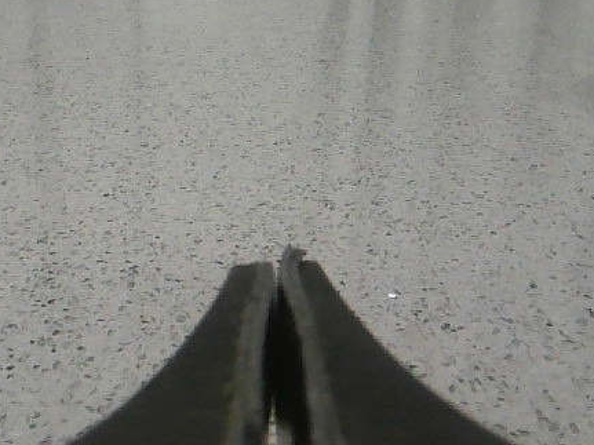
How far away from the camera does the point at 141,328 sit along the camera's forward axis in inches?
8.69

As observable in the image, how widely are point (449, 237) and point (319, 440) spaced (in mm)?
204

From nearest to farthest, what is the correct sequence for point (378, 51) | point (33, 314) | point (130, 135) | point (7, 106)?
point (33, 314), point (130, 135), point (7, 106), point (378, 51)

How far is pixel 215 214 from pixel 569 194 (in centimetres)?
15.3

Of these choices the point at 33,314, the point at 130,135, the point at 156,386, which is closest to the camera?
the point at 156,386

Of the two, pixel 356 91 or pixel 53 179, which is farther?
pixel 356 91

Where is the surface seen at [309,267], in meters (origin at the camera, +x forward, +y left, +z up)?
(0.117, -0.002, -0.008)

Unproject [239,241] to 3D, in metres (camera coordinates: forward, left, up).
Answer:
(0.263, 0.022, -0.007)

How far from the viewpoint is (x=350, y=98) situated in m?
0.387

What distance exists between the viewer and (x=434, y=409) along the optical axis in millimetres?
75

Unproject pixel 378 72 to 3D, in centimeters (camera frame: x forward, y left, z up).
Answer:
(42.5, -5.2, 9.6)

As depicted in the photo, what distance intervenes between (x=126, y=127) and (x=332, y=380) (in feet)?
0.963

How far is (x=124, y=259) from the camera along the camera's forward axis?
0.825 ft

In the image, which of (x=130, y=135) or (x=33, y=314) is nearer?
(x=33, y=314)

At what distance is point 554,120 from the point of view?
364mm

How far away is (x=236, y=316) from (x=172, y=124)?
0.884ft

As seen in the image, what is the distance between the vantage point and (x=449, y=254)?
0.849 ft

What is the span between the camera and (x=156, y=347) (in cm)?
21.4

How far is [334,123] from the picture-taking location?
359 millimetres

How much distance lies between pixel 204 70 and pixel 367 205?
0.186 meters

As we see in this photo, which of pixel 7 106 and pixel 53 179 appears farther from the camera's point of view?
pixel 7 106

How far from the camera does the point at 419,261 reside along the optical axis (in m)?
0.254

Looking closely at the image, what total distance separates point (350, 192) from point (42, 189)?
0.444ft
